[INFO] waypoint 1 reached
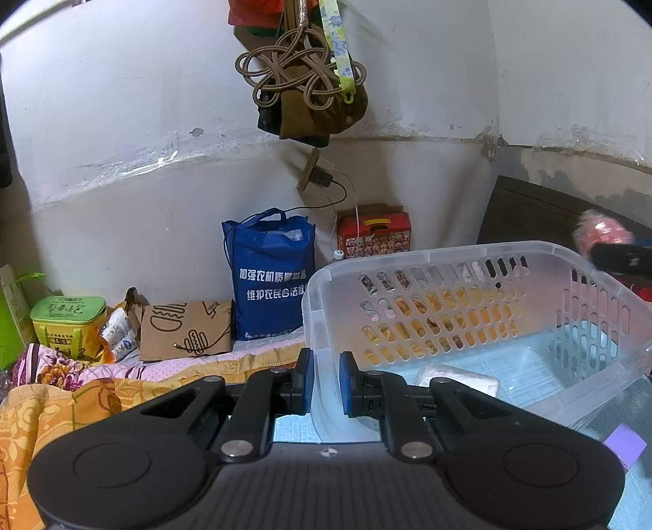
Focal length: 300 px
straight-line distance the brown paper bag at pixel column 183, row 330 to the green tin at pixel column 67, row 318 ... 15.6 inches
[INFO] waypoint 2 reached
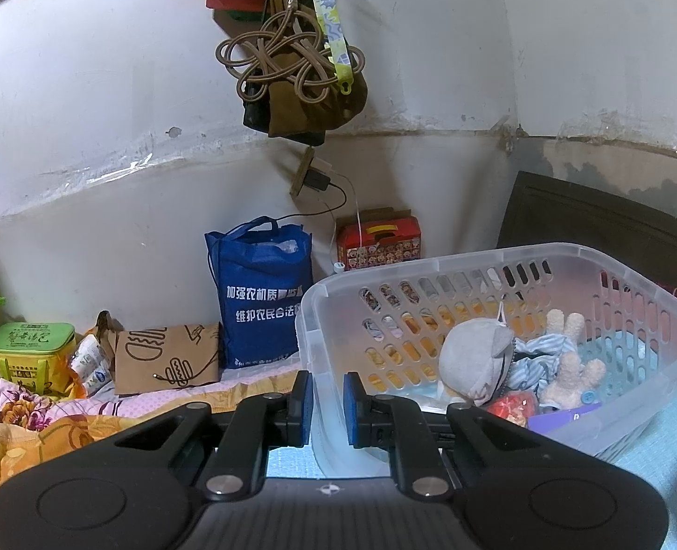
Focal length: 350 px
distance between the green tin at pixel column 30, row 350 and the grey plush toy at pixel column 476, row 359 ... 38.9 inches
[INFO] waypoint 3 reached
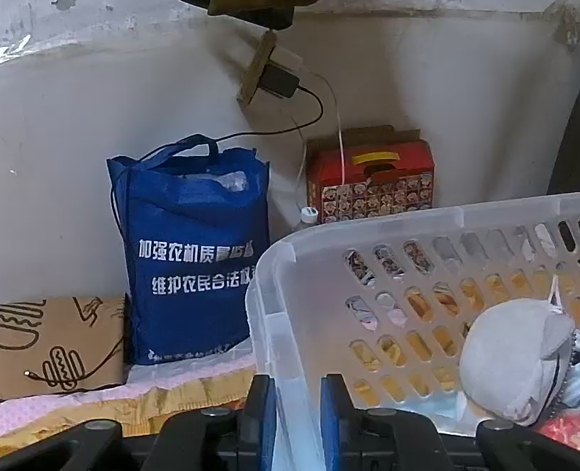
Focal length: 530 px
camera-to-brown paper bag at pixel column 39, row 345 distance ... 33.7 inches
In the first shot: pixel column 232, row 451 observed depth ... 2.3 inches
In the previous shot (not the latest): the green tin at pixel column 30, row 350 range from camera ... 24.4 inches
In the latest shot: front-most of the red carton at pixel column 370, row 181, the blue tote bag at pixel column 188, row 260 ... the blue tote bag
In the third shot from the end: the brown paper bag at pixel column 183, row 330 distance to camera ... 34.0 inches
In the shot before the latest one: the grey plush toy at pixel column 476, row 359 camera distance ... 9.1 inches
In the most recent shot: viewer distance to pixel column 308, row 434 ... 6.0 inches
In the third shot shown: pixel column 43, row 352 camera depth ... 33.4 inches
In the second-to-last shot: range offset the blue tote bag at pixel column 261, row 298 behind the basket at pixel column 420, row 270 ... 21.9 inches
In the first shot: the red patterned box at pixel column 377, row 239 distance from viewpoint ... 40.2 inches
